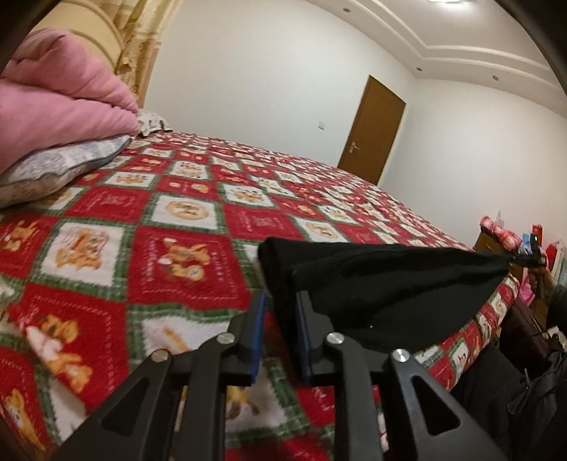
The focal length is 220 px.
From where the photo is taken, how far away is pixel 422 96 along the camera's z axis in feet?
7.43

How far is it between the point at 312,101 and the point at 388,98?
134.5cm

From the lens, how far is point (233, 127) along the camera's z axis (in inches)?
83.21

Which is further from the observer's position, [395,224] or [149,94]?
[149,94]

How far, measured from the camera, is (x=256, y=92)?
197.3cm

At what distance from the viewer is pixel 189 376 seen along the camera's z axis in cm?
6.0

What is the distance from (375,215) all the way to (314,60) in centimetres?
246.5

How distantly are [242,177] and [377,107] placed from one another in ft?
10.16

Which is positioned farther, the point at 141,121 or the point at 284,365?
the point at 141,121

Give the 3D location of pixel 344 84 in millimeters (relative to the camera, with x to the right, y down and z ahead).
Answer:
(887, -2052, 2182)

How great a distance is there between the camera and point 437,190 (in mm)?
2163

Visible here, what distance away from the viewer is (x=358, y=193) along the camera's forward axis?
82.8cm

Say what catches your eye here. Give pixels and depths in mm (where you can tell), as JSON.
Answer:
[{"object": "pillow", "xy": [53, 170]}, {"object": "brown door", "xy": [372, 131], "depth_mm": 2650}, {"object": "pink quilt", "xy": [60, 106]}]

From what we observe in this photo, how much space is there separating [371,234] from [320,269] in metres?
0.28

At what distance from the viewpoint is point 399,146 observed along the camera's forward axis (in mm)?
2796

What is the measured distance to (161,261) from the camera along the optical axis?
0.15 metres

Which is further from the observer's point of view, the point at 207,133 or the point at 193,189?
the point at 207,133

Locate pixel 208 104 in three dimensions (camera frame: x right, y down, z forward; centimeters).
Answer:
(-72.7, -145.4, 188.0)
